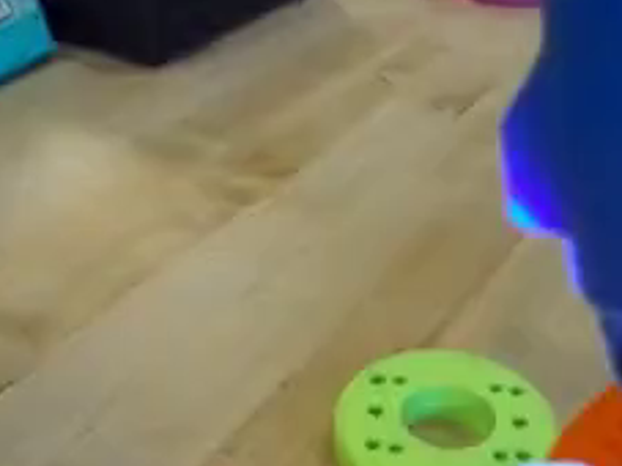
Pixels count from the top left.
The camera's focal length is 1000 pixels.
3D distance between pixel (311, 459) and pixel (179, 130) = 0.287 meters
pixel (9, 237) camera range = 0.517 meters
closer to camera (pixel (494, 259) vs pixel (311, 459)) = Pixel (311, 459)
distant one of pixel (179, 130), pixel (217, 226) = Pixel (179, 130)
